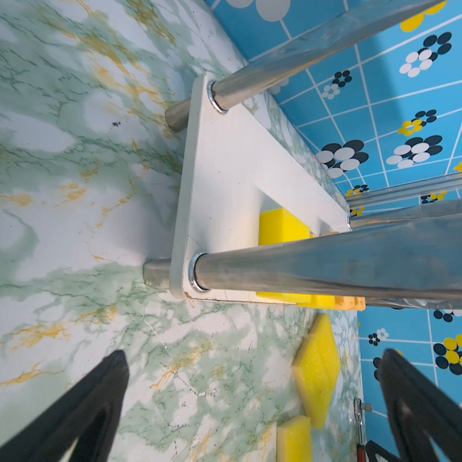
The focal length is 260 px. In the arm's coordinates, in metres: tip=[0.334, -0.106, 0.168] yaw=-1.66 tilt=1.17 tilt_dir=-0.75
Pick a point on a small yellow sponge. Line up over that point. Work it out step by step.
Small yellow sponge: pixel (294, 432)
Going straight down, the gripper lands at: (60, 342)
Offset right in the picture ≈ 0.310 m
Offset up in the picture ≈ -0.130 m
Picture right, in the arm's axes = (cos(yaw), sin(yaw)) = (cos(-1.66), sin(-1.66)) = (-0.089, -0.996)
Picture up, in the arm's axes = (-sin(yaw), cos(yaw)) = (0.996, -0.089)
Move = offset right · picture right + offset up · picture up = 0.310 · (-0.089, -0.996) + (-0.130) · (0.996, -0.089) = (-0.157, -0.297) m
New position = tip + move = (0.334, -0.106) + (-0.157, -0.297) = (0.177, -0.403) m
Distance to move = √((-0.157)² + (-0.297)²) = 0.336 m
Lined up already (within 0.02 m)? 0.336 ≥ 0.02, so no
